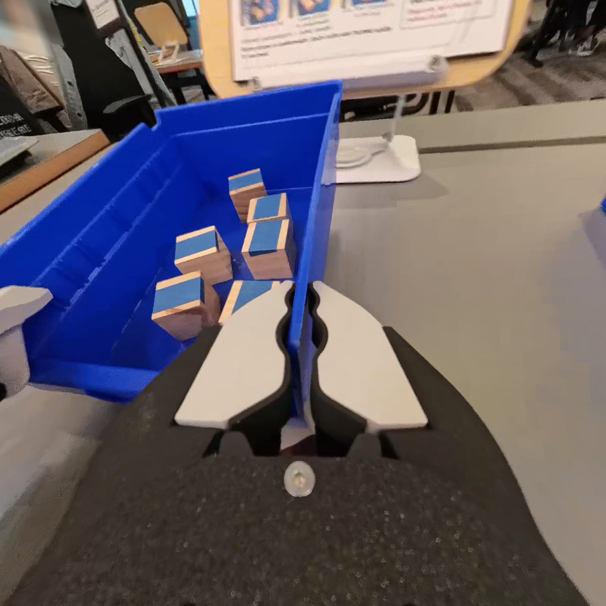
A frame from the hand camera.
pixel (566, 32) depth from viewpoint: 2.931 m
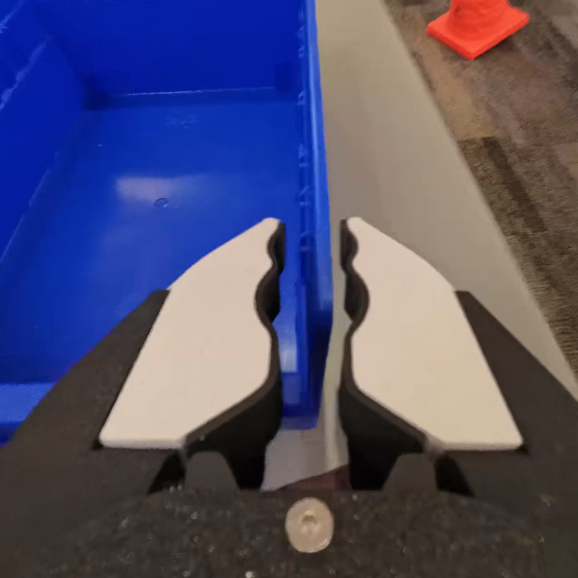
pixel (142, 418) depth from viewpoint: 0.070 m
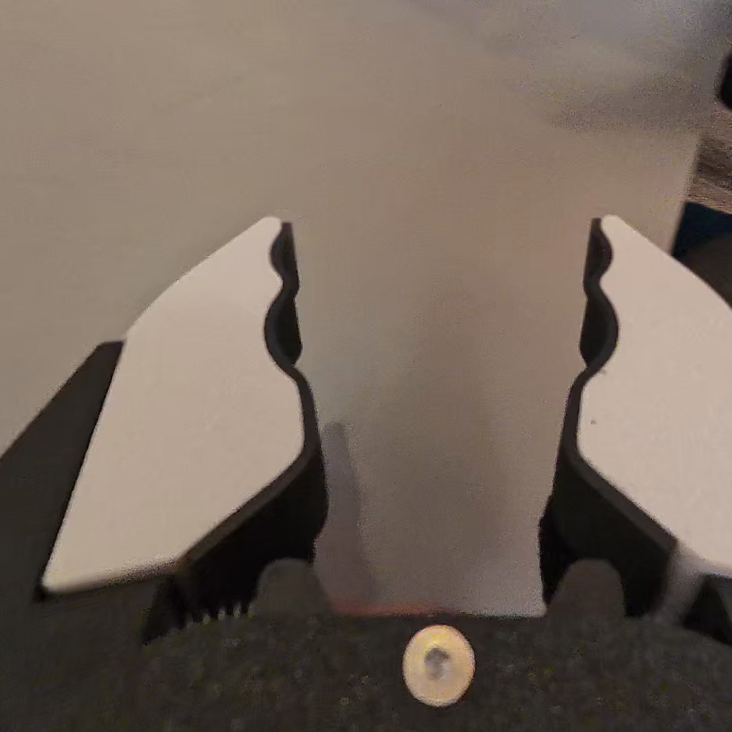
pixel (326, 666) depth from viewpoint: 0.055 m
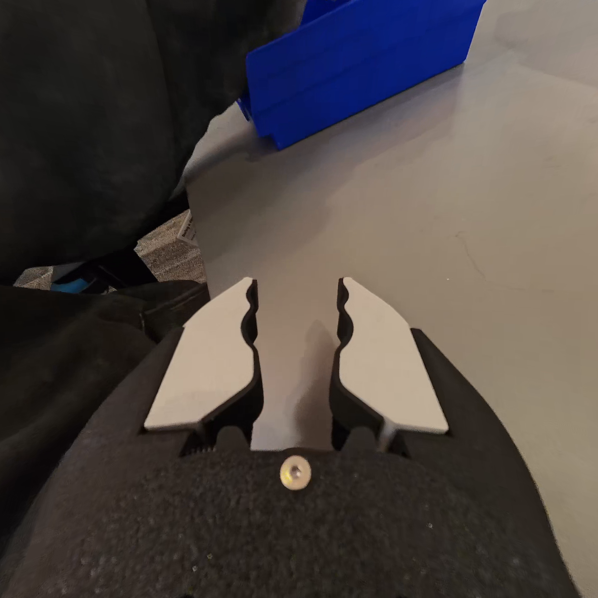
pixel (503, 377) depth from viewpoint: 0.146 m
